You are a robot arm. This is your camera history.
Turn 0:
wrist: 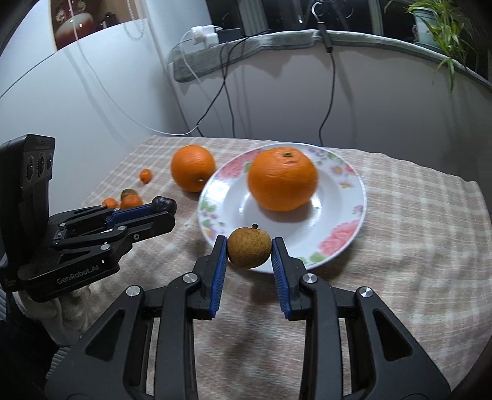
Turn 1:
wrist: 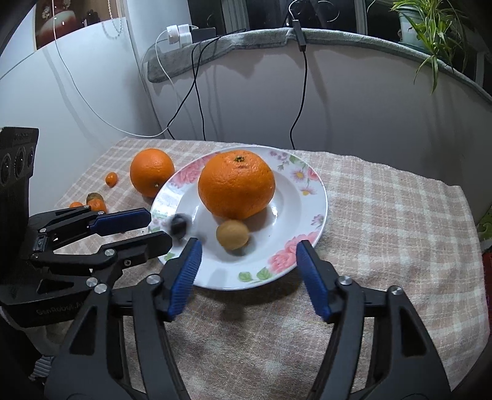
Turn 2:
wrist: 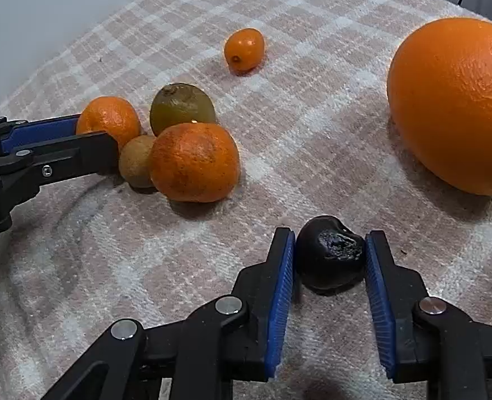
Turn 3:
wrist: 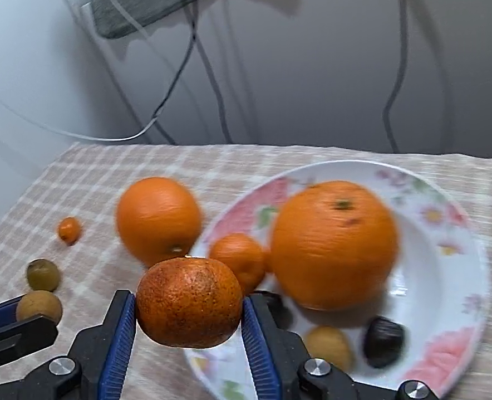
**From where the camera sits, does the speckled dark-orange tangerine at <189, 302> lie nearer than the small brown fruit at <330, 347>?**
yes

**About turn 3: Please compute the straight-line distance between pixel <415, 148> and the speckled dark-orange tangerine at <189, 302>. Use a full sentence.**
The estimated distance from the speckled dark-orange tangerine at <189, 302> to pixel <415, 148> is 16.7 inches.

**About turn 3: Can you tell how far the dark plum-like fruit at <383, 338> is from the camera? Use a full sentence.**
The dark plum-like fruit at <383, 338> lies at roughly 5.9 inches from the camera.

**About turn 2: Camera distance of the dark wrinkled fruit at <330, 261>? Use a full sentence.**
The depth at the dark wrinkled fruit at <330, 261> is 4.4 inches.

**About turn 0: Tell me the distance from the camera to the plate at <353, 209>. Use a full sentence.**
The range from the camera to the plate at <353, 209> is 6.3 inches.

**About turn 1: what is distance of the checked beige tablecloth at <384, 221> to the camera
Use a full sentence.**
Looking through the camera, the checked beige tablecloth at <384, 221> is about 6.6 inches away.

